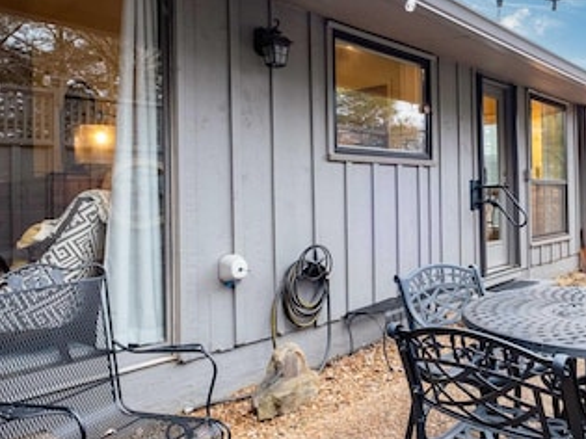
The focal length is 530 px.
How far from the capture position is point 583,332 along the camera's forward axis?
1.67m

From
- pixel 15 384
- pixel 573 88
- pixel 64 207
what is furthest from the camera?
pixel 573 88

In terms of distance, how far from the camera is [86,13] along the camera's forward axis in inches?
136

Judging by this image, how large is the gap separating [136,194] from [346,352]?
1913 millimetres

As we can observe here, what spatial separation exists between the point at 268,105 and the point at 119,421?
79.4 inches

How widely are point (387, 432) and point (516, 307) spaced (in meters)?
1.01

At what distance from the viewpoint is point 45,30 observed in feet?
13.2

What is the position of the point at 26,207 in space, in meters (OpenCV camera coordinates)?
(-1.76, -0.10, 4.17)

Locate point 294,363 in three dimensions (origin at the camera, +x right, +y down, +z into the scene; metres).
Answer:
(0.04, 0.83, 3.22)

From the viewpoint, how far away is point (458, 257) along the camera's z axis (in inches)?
199

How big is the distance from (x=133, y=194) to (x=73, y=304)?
2.95 feet

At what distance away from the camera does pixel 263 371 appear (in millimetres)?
3573

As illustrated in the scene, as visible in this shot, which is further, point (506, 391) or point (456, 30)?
point (456, 30)

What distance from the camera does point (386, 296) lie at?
172 inches

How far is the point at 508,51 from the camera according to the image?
4.33 metres

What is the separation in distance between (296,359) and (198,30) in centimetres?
199

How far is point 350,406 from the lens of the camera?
3.11 metres

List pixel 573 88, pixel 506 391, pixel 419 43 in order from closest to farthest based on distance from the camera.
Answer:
1. pixel 506 391
2. pixel 419 43
3. pixel 573 88

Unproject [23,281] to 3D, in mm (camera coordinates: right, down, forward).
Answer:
(-1089, 251, 2574)

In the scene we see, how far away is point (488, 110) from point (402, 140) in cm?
175

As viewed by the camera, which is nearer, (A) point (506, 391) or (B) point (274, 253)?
(A) point (506, 391)

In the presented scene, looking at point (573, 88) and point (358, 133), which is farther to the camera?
point (573, 88)

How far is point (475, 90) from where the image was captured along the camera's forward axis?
5.19m
